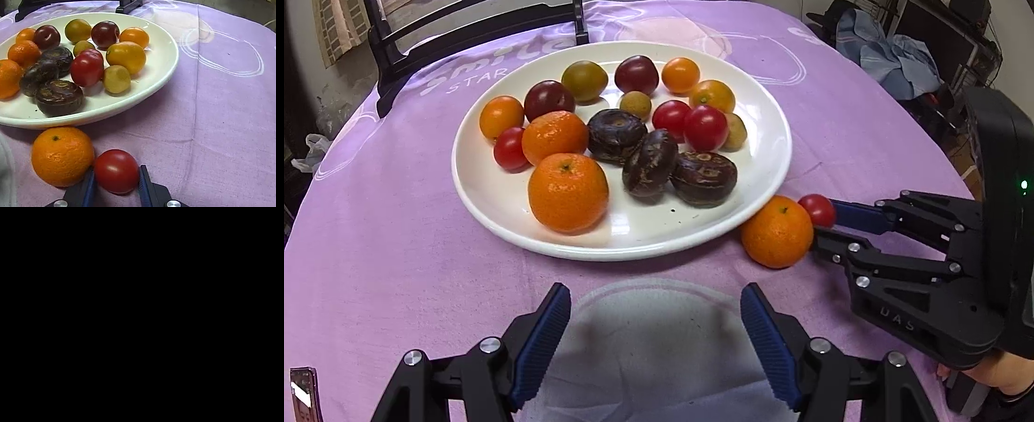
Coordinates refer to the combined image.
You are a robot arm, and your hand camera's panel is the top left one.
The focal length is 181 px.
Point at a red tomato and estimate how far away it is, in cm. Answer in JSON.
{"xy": [116, 170], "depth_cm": 10.7}
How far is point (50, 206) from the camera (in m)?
0.07
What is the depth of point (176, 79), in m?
0.19
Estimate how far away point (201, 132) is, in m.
0.14
